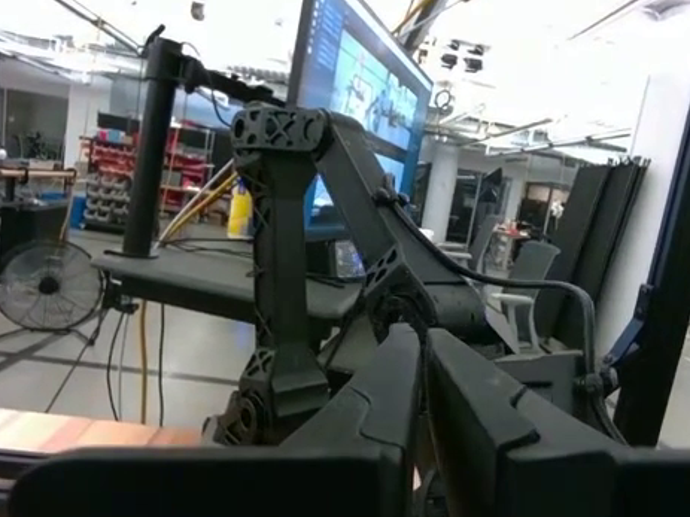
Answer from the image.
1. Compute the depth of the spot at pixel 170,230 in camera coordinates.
104.6 cm
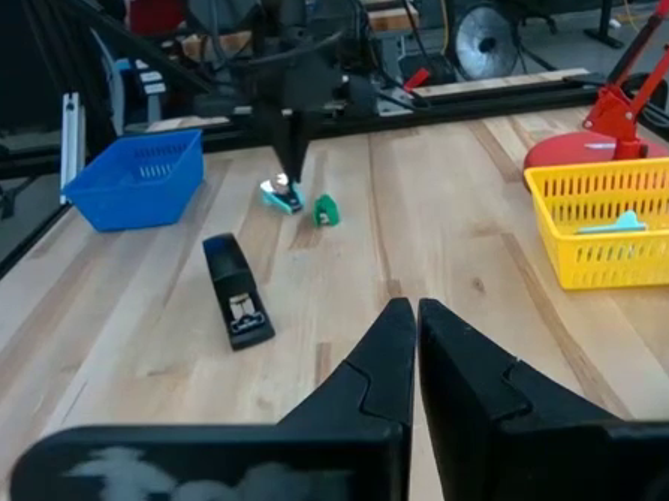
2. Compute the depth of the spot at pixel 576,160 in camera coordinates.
47.1 cm
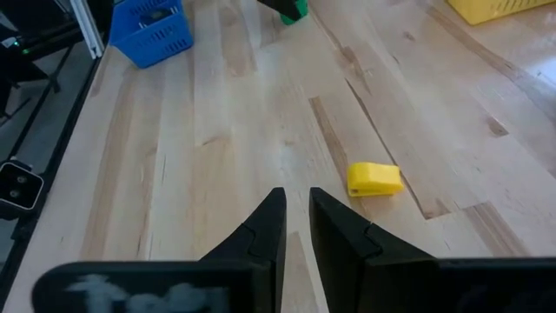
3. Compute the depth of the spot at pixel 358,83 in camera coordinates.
28.9 cm
